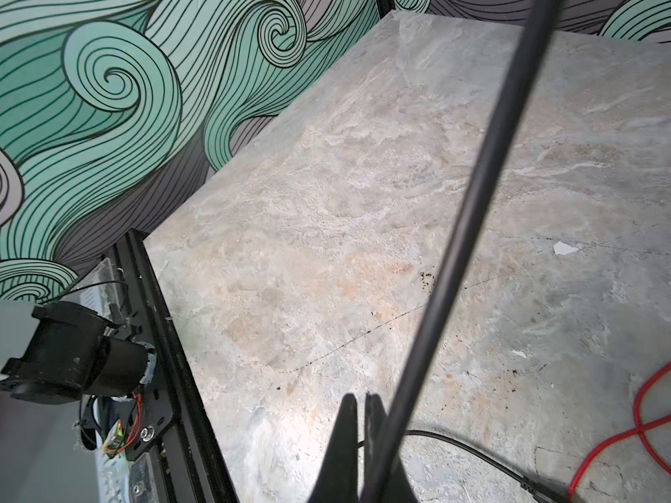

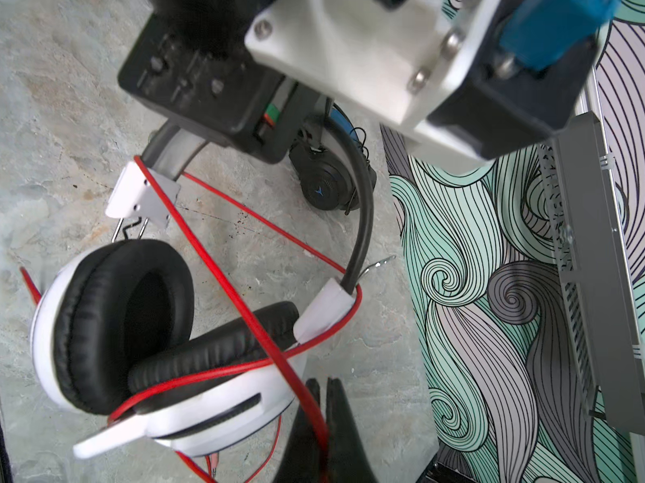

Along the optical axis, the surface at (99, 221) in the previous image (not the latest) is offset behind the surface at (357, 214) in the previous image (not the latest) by 18.3 cm.
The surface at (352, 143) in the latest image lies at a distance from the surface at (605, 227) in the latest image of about 38.7 cm.
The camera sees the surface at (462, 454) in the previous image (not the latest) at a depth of 23.5 cm.
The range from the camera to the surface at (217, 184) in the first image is 57.5 cm.
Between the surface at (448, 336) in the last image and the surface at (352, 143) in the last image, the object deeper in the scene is the surface at (448, 336) in the last image.
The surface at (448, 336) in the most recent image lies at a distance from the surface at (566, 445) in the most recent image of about 26.7 cm.
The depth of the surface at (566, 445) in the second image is 53.7 cm.
